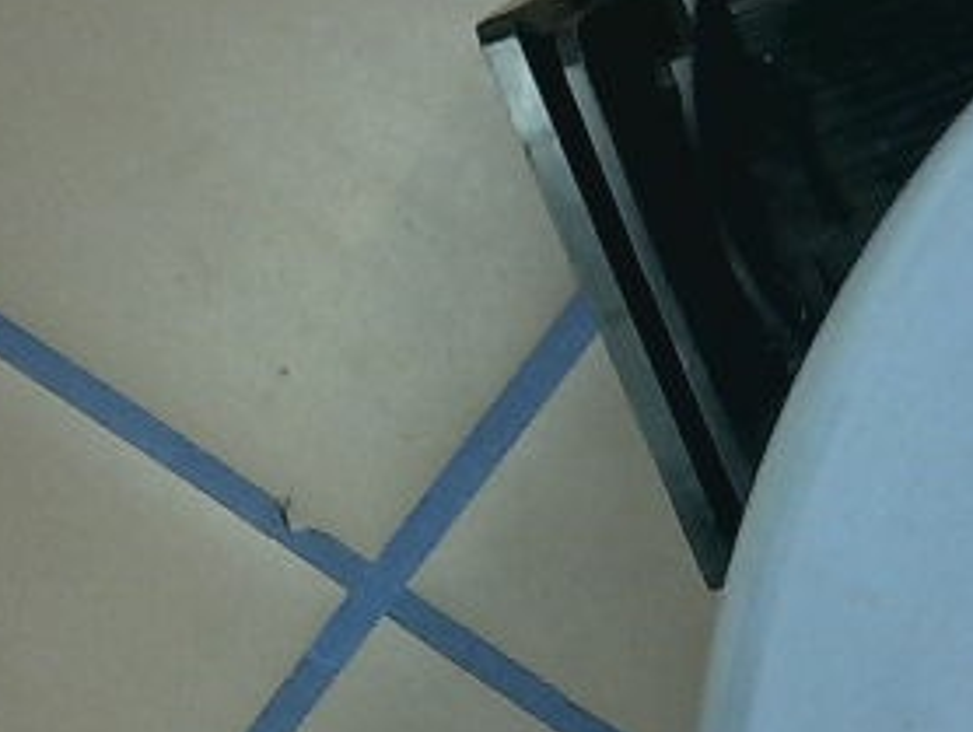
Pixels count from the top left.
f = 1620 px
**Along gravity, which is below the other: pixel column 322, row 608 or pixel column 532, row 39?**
Pixel column 322, row 608 is lower.

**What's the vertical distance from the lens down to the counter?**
The camera is at 36.4 cm.

